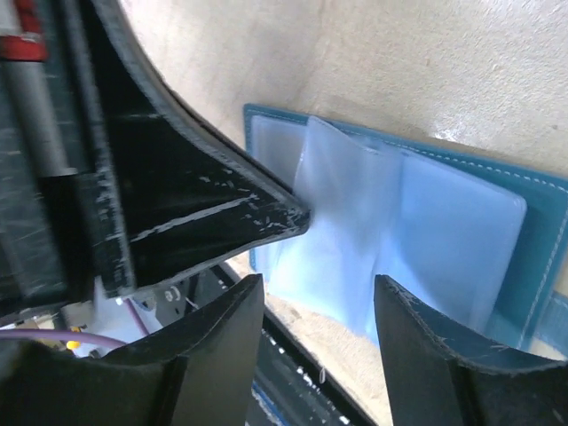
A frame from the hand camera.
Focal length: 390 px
Checking pixel <334, 141> against pixel <74, 230>, the one with less depth is pixel <74, 230>.
The picture puts pixel <501, 187> at a depth of 4.9 inches.
The camera sees pixel <527, 350> at a depth of 5.2 inches.
From the viewpoint of this photo, pixel <145, 316> is 16.8 inches away.
The z-distance from the camera to pixel <267, 397> is 11.5 inches.
